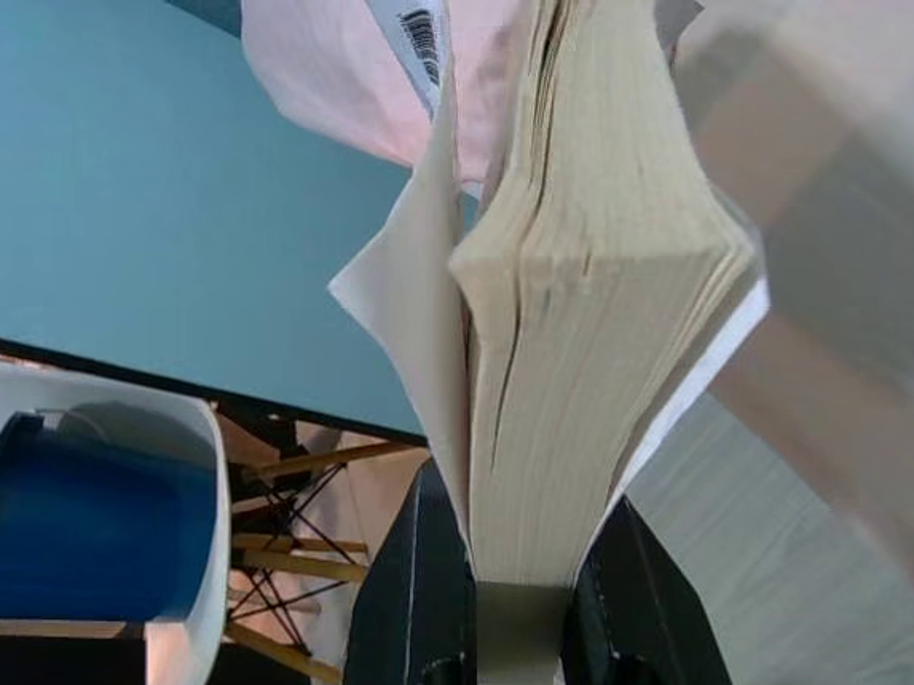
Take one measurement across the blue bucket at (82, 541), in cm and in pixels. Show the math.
Physical size ≈ 24.9 cm
Edges: (59, 618), (112, 444)
Size in pixels = √((112 − 59)² + (618 − 444)²) = 182 px
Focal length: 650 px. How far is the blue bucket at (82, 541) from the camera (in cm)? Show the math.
Distance from the camera = focal length × physical size ÷ size in pixels = 650 × 24.9 ÷ 182 = 88.9 cm
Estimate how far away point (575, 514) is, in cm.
6.8
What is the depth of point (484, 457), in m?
0.065
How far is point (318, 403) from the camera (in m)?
0.968
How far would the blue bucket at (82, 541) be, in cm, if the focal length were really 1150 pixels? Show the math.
Distance from the camera = focal length × physical size ÷ size in pixels = 1150 × 24.9 ÷ 182 = 157.3 cm
